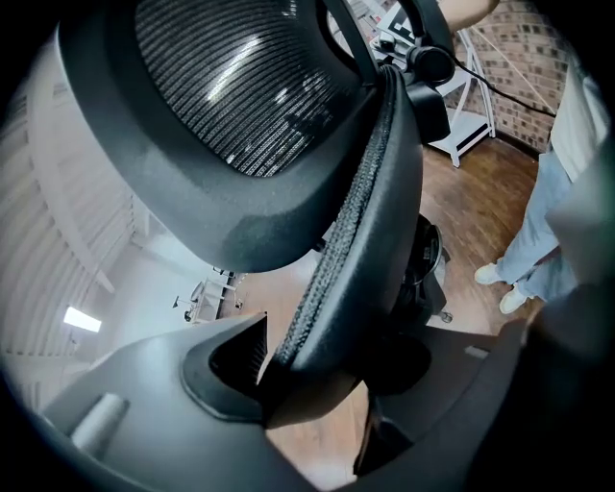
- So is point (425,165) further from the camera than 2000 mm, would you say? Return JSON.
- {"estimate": false}
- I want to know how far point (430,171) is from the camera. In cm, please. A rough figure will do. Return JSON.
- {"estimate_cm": 103}
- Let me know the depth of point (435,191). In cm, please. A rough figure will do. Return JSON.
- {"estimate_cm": 95}
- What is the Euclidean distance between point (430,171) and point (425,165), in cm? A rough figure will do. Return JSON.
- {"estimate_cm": 12}
